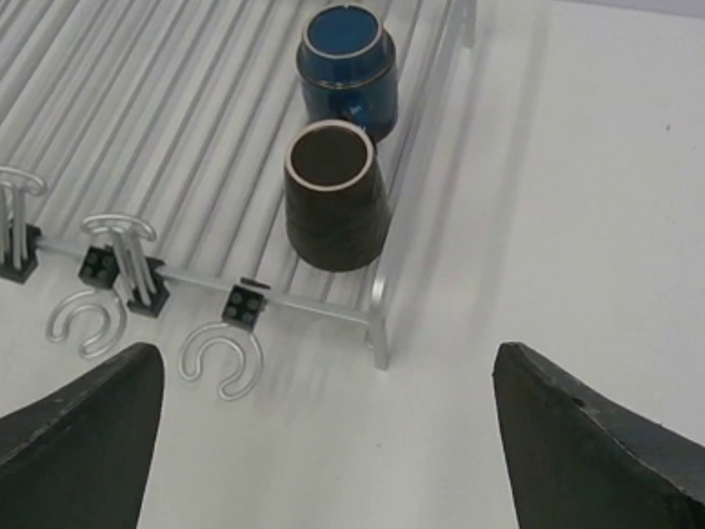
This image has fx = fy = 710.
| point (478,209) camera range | 20.5 inches. |
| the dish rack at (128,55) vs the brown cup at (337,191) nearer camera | The brown cup. |
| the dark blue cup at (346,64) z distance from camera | 17.0 inches. |
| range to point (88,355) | 16.3 inches. |
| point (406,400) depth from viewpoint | 17.9 inches. |
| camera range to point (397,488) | 16.9 inches. |
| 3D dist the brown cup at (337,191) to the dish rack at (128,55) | 12.9 inches. |
